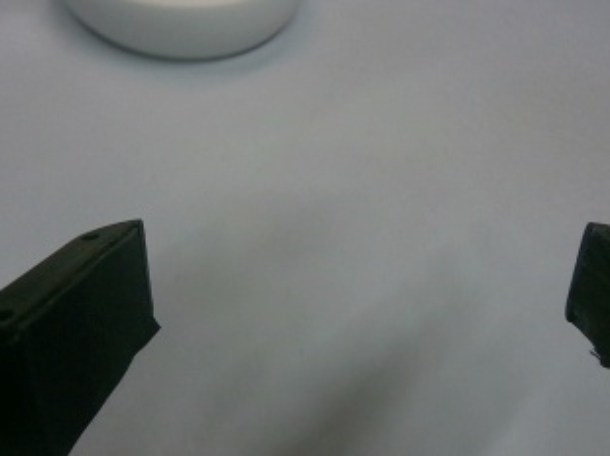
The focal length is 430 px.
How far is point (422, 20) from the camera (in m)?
0.245
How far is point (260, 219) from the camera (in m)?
0.161
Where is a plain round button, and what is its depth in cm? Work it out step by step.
Location: (176, 20)
Endpoints: (81, 21), (288, 21)
Apparent span = 288 − 81 = 207 px
Actual span ≈ 9.4 cm
Distance from the camera = focal length × actual span ÷ apparent span = 430 × 9.4 ÷ 207 = 19.5 cm
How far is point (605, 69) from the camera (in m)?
0.246
